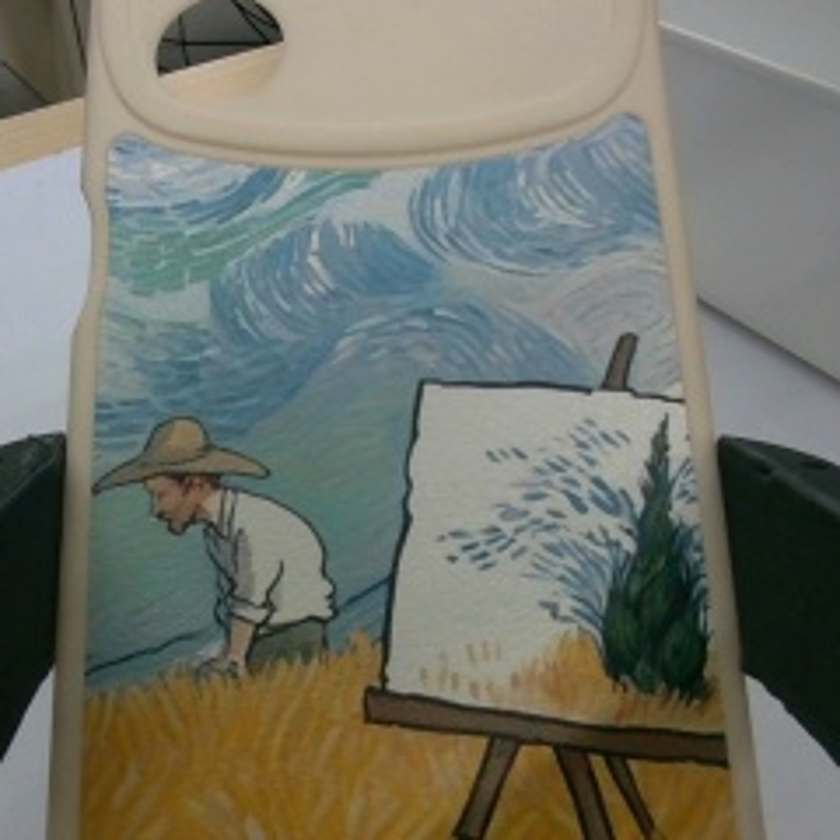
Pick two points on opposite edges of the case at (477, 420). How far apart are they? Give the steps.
True size ≈ 7.0 cm
Opposite edges: (71, 420), (708, 420)
Size in pixels = 708 - 71 = 637 px
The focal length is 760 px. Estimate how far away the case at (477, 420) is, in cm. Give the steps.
Depth = focal length · true size / size in pixels = 760 · 7.0 / 637 = 8.4 cm
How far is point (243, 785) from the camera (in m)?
0.07
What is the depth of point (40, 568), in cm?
7.7
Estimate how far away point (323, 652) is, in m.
0.08
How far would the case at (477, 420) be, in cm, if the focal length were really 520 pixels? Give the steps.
Depth = focal length · true size / size in pixels = 520 · 7.0 / 637 = 5.7 cm
